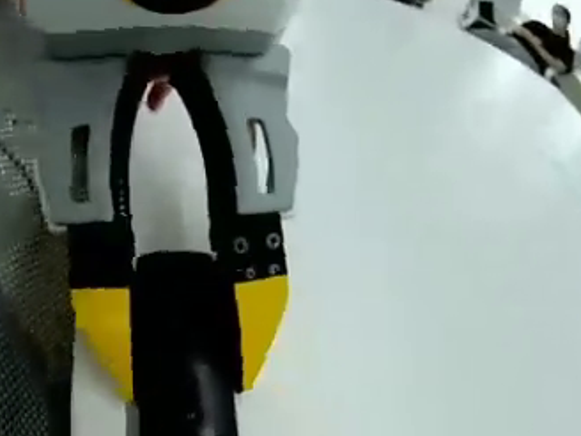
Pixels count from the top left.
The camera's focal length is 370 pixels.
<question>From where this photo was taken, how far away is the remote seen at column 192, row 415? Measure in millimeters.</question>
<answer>It's about 120 millimeters away.</answer>
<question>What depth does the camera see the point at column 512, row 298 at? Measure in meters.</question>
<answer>Approximately 0.236 meters.</answer>
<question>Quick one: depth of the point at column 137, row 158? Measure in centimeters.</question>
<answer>Depth: 20.9 centimeters.</answer>
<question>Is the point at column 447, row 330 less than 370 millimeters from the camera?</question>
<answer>yes</answer>
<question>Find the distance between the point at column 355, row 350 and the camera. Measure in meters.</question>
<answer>Its depth is about 0.172 meters.</answer>
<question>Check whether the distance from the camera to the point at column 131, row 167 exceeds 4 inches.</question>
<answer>yes</answer>
